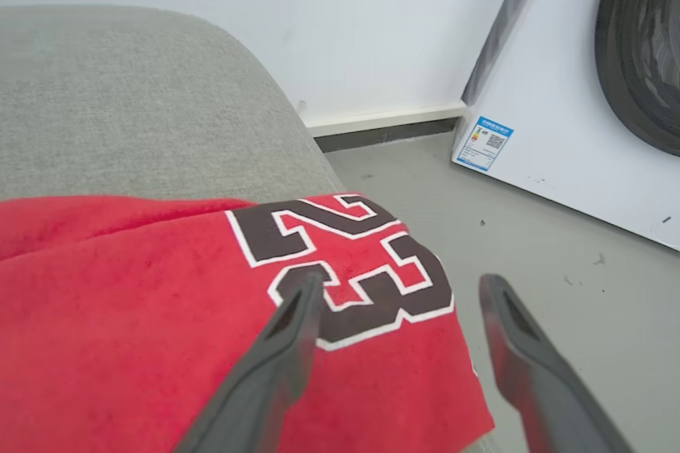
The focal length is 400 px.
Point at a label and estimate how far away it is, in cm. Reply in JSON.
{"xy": [490, 135], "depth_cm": 74.7}
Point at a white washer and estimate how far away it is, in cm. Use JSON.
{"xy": [569, 132], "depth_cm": 71.2}
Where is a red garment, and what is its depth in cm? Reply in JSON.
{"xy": [68, 334], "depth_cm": 12.0}
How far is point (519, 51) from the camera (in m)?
0.623
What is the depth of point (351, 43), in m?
0.603
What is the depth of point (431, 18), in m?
0.640
